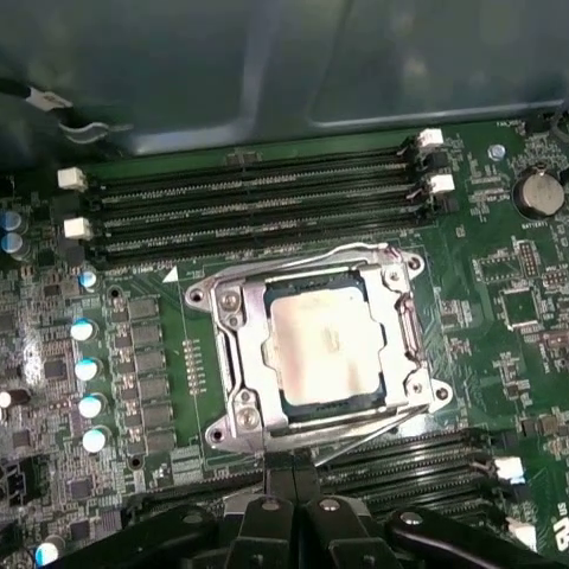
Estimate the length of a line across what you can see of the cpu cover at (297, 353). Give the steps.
Actual size ≈ 8.3 cm
Opposite edges: (219, 369), (418, 330)
Size in pixels = √((418 − 219)² + (369 − 330)²) = 203 px
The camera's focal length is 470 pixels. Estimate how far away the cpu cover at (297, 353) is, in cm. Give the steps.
Distance from the camera = focal length × actual size ÷ size in pixels = 470 × 8.3 ÷ 203 = 19.2 cm
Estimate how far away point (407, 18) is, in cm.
14.4
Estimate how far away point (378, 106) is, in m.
0.195
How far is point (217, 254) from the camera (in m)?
0.195
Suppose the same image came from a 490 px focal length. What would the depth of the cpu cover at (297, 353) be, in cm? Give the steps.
Distance from the camera = focal length × actual size ÷ size in pixels = 490 × 8.3 ÷ 203 = 20.0 cm
